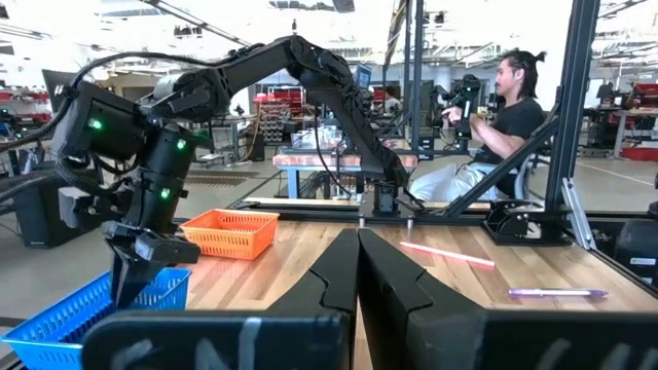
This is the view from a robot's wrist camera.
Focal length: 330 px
Please estimate how far the spot at pixel (x=640, y=101) lies from the spot at pixel (x=24, y=250). Use inches. Digits only.
268.3
Check whether the distance from the camera to the spot at pixel (x=323, y=16) exceeds 400 in. Reply YES or NO.
NO.
is the spot at pixel (x=24, y=250) further away than 240 in from cam
Reply YES or NO.
NO.
Which of these two is further from the camera: the spot at pixel (x=447, y=220), the spot at pixel (x=297, y=354)?
spot at pixel (x=447, y=220)
is the spot at pixel (x=161, y=198) more distant from the lens than the spot at pixel (x=640, y=101)
Reply YES or NO.
NO.
